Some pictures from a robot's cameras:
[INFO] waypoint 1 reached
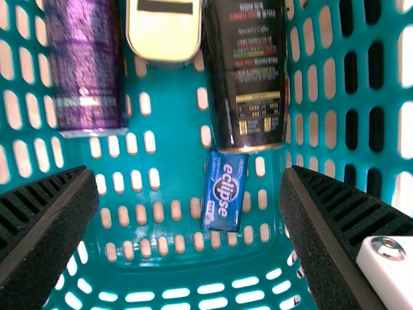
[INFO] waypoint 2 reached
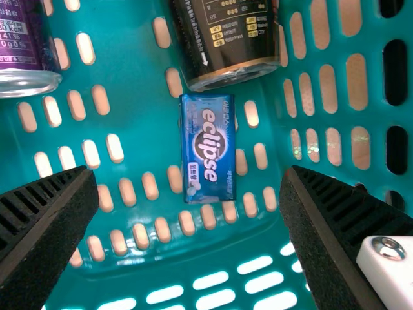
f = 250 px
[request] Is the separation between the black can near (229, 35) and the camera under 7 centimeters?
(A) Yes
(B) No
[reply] (B)
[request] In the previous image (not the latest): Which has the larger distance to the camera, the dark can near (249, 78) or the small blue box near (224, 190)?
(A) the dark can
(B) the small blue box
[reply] (B)
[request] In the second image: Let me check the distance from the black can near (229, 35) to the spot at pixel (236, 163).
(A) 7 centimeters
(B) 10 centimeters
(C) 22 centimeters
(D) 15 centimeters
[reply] (B)
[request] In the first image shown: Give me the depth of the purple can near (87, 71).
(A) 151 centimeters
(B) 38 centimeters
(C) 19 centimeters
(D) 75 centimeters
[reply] (C)
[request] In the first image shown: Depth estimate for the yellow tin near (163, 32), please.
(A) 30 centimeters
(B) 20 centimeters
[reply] (B)
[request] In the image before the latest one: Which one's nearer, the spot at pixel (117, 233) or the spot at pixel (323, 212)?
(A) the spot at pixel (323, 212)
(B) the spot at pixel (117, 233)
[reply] (A)
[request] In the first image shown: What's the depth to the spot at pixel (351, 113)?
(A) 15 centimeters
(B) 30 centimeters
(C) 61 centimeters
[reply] (A)
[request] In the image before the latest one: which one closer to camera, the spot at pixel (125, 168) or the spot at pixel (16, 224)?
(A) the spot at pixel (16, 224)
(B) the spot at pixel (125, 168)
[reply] (A)
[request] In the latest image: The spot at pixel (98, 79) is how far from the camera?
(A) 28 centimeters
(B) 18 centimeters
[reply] (B)
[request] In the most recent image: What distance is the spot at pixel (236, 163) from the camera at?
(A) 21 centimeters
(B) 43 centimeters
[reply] (A)
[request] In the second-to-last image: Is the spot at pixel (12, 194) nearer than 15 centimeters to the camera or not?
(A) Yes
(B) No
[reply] (A)
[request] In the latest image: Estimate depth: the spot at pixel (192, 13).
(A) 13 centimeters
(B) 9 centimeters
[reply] (A)
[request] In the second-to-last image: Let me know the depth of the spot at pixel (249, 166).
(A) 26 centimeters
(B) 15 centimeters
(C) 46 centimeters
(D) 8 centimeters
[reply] (A)
